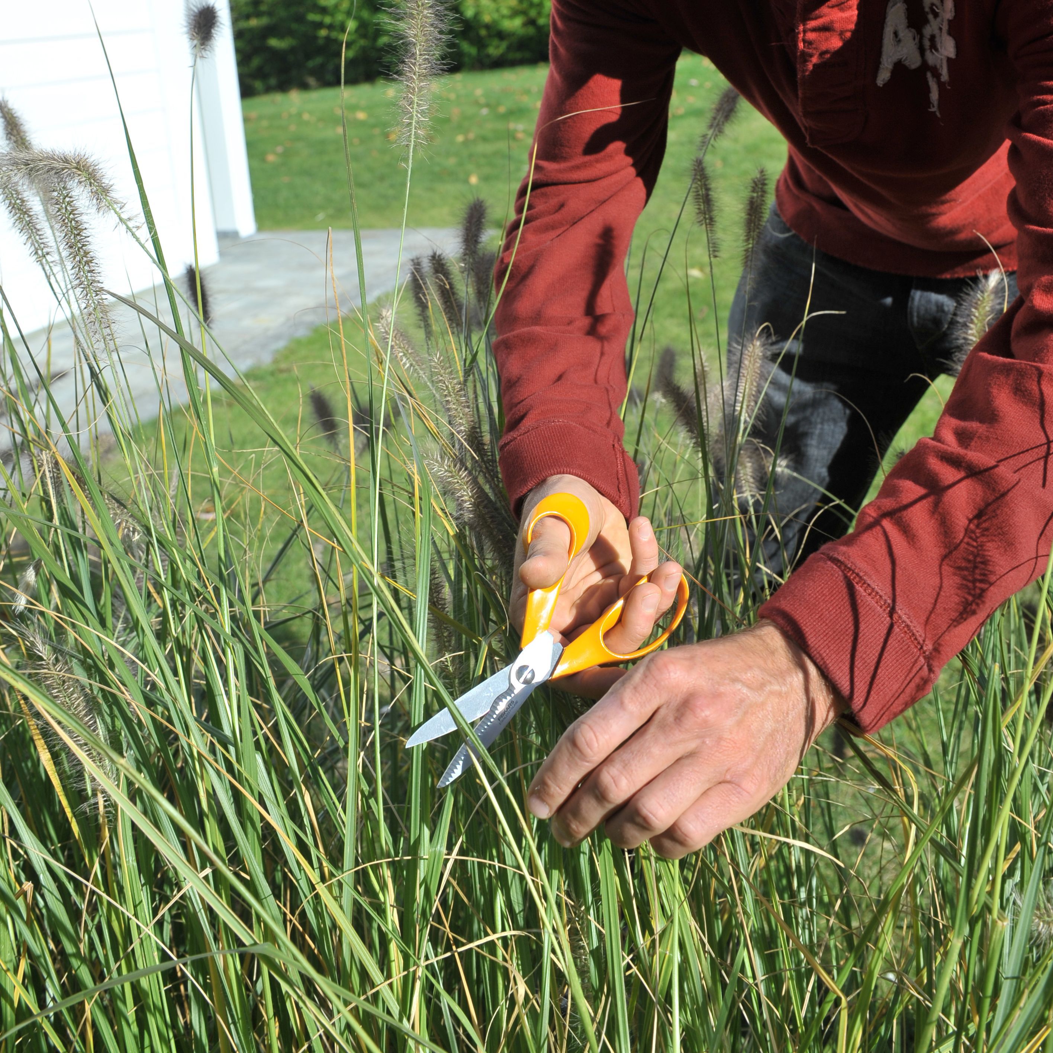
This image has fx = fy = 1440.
Question: Quick one: depth of the scissor handle loop at x=577, y=543, in mm?
Answer: 1014 mm

Question: What is the distance between the camera and point x=610, y=232, in mm?
Answer: 1166 mm

Question: Who's closer to the camera, the dark grey jeans or the shirt cuff at x=853, y=639?
Answer: The shirt cuff

Question: Looking at this photo, what's the depth of the yellow-handled scissors, in mm?
Answer: 947 mm

Question: Is it the case that point x=873, y=77 is closer to the camera than point x=973, y=582? Answer yes or no.
Answer: No

